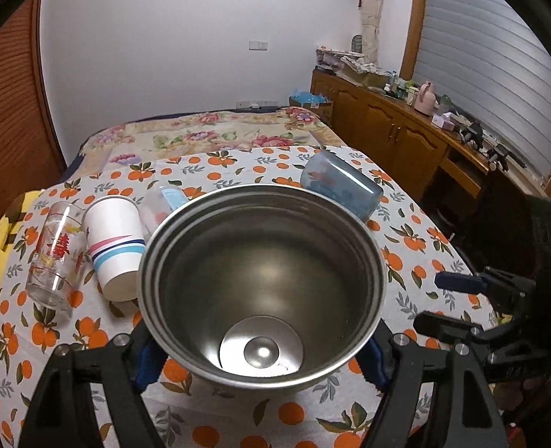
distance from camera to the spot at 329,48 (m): 1.813
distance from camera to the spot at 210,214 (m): 0.115
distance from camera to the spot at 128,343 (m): 0.065
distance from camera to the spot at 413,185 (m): 1.297
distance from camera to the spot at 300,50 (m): 1.761
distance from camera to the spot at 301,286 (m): 0.132
